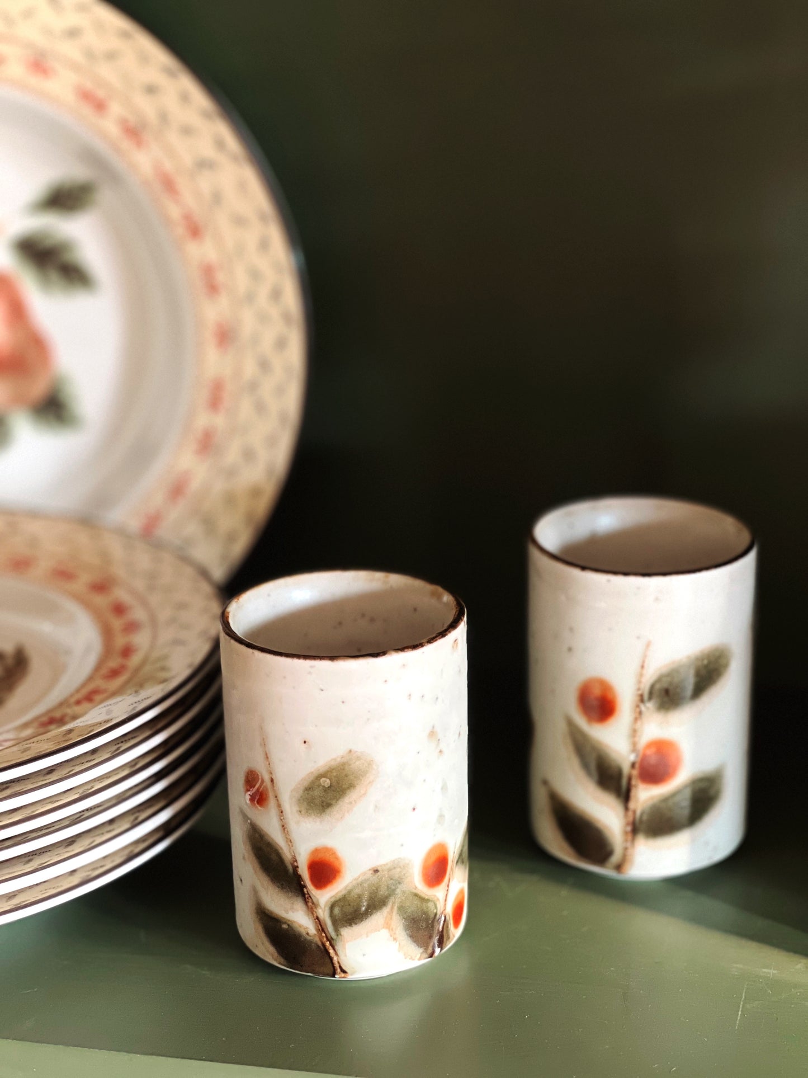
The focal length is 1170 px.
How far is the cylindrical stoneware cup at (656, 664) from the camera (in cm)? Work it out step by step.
Edge pixels: (642, 496), (642, 878)
Actual span ≈ 15.8 cm
Span in pixels = 878 − 496 = 382 px
Distance from the camera = focal length × actual span ÷ span in pixels = 1170 × 15.8 ÷ 382 = 48.4 cm
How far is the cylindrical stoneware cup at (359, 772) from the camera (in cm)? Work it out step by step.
Edge pixels: (344, 570), (344, 977)
Actual span ≈ 14.9 cm
Span in pixels = 977 − 570 = 407 px
Distance from the camera = focal length × actual span ÷ span in pixels = 1170 × 14.9 ÷ 407 = 42.8 cm
